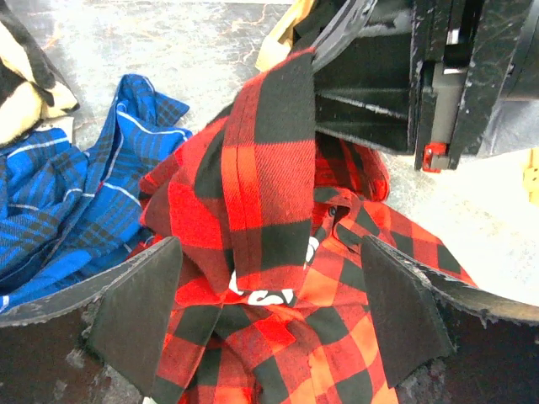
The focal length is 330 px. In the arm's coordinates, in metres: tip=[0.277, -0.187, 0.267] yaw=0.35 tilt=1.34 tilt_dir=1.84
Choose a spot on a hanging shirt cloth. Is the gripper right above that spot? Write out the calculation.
Hanging shirt cloth: pixel (269, 194)
Spot straight below the gripper: (267, 246)
Offset right in the picture ≈ -0.005 m
Offset up in the picture ≈ 0.017 m
Picture right, in the arm's axes = (cos(yaw), sin(yaw)) = (cos(0.35), sin(0.35)) = (0.939, 0.343)
Picture up, in the arm's axes = (-sin(yaw), cos(yaw)) = (-0.343, 0.939)
Move = offset right · picture right + offset up · picture up = -0.005 · (0.939, 0.343) + 0.017 · (-0.343, 0.939) = (-0.011, 0.014) m
Target = tip + move = (0.277, -0.187) + (-0.011, 0.014) = (0.266, -0.173) m
Length of the move = √((-0.011)² + 0.014²) = 0.018 m
Lined up (within 0.02 m)? 0.018 < 0.02, so yes
